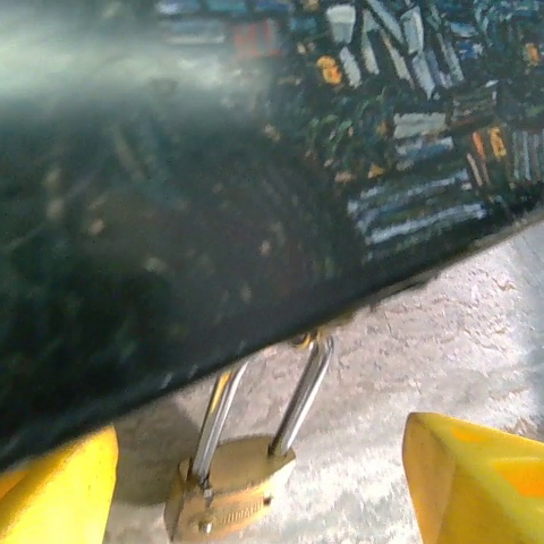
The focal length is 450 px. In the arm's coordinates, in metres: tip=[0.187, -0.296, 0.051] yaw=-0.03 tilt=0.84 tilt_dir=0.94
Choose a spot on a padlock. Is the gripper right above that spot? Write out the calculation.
Padlock: at (227, 486)
Where the gripper would land: (185, 420)
Offset right in the image ≈ -0.004 m
Offset up in the image ≈ -0.010 m
Image right, in the arm's axes = (cos(yaw), sin(yaw)) = (cos(-0.03), sin(-0.03)) = (1.000, -0.030)
Image up, in the arm's axes = (-sin(yaw), cos(yaw)) = (0.030, 1.000)
Move = offset right × image right + offset up × image up = -0.004 × (1.000, -0.030) + (-0.010) × (0.030, 1.000) = (-0.004, -0.010) m
New position = tip + move = (0.187, -0.296) + (-0.004, -0.010) = (0.183, -0.306) m
Length of the move = √((-0.004)² + (-0.010)²) = 0.011 m
Lined up (within 0.02 m)? 0.011 < 0.02, so yes
